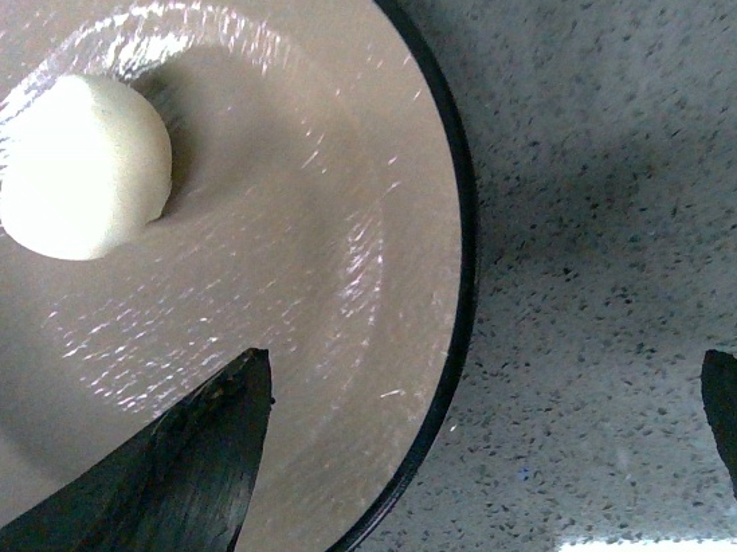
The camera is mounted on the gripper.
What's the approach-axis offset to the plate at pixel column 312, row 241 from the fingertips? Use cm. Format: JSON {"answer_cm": 7.8}
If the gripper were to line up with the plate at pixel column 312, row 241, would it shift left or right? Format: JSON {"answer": "left"}
